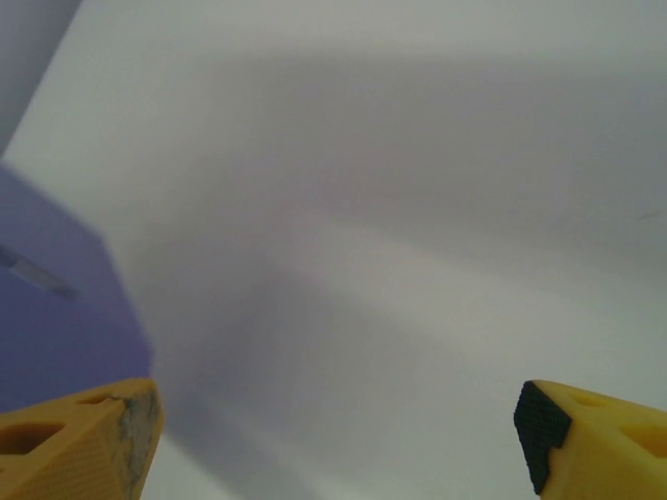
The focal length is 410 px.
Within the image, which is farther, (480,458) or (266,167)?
(266,167)

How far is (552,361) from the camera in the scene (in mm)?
205

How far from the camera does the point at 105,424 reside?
74mm

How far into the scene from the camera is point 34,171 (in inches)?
21.49

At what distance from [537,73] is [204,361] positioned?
305 millimetres

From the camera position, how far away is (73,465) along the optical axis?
66 millimetres

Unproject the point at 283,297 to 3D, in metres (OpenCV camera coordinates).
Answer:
(-0.037, 0.035, 0.294)

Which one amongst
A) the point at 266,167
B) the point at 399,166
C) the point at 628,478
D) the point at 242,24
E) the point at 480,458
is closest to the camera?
the point at 628,478

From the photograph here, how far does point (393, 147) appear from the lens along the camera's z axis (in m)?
0.285

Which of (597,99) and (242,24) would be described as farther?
(242,24)

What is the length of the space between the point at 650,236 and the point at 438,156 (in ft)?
0.406

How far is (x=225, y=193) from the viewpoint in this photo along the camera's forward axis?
0.353 metres

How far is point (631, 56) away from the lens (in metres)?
0.226

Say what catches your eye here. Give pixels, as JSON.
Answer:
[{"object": "purple card", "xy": [52, 302]}]

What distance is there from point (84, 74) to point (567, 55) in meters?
0.588

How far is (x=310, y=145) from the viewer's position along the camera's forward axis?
0.322 metres

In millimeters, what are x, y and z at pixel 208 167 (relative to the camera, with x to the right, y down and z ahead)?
(-116, -76, 373)

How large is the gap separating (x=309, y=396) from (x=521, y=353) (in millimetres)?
132
